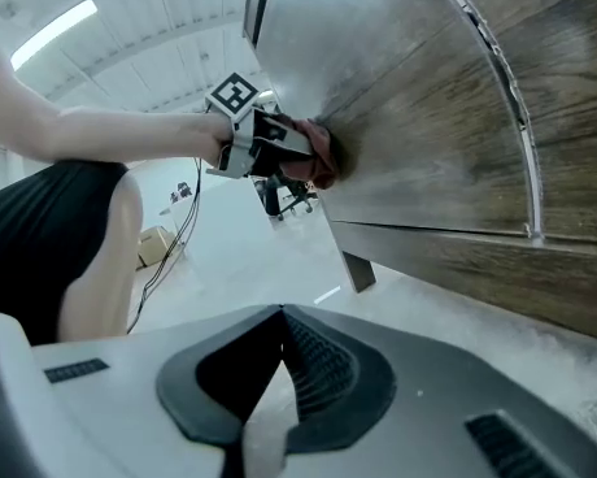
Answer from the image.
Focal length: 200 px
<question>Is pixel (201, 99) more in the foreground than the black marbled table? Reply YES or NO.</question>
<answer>black marbled table not found</answer>
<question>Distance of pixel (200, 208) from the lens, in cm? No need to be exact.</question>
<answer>approximately 148 cm</answer>
